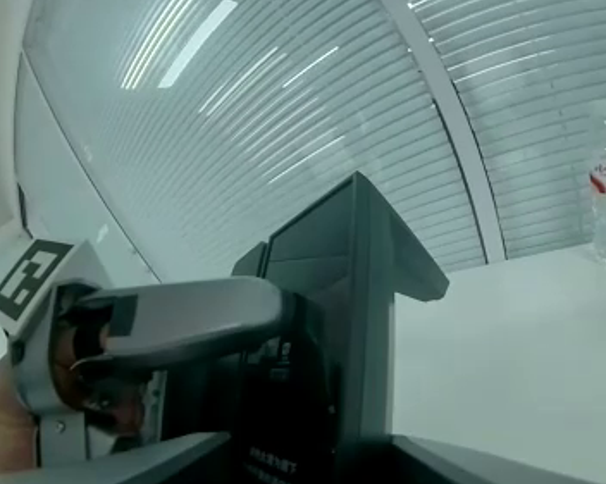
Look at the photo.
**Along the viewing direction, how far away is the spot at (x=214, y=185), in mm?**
About 688 mm

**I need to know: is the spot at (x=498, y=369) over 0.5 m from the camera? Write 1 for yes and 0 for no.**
0

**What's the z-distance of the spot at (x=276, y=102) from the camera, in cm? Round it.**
About 53 cm

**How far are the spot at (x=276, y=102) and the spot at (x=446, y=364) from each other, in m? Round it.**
About 0.56 m

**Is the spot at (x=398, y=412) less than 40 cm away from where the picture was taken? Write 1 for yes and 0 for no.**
1

